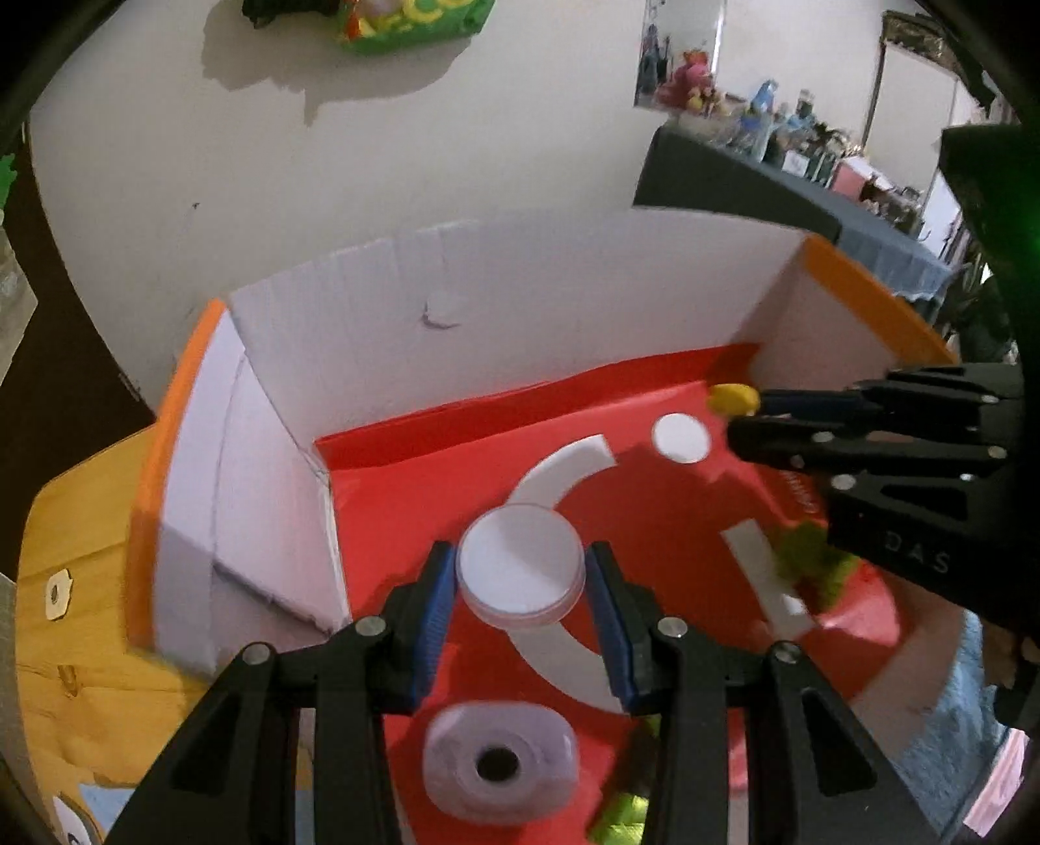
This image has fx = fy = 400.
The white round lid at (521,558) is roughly 0.037 metres across.
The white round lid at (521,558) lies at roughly 0.113 metres from the camera.
